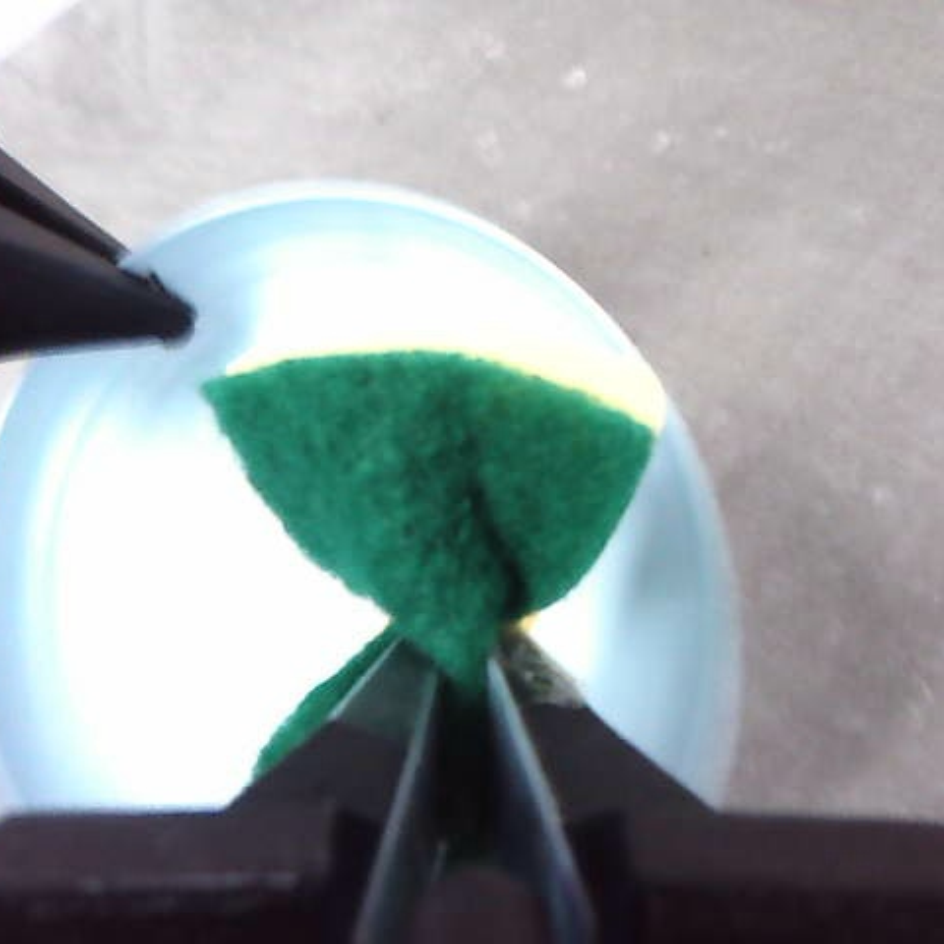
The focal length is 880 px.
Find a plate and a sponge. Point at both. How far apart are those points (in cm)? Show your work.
Plate: at (142, 620), depth ≈ 27.5 cm
Sponge: at (457, 482), depth ≈ 12.6 cm
Offset in the image plane ≈ 10.8 cm
Depth offset = 27.5 - 12.6 = 14.9 cm
Distance = √(offset in the image plane² + depth offset²) = √(10.8² + 14.9²) = 18.4 cm
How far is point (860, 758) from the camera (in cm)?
31.4
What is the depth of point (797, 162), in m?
0.462
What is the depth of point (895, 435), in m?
0.374
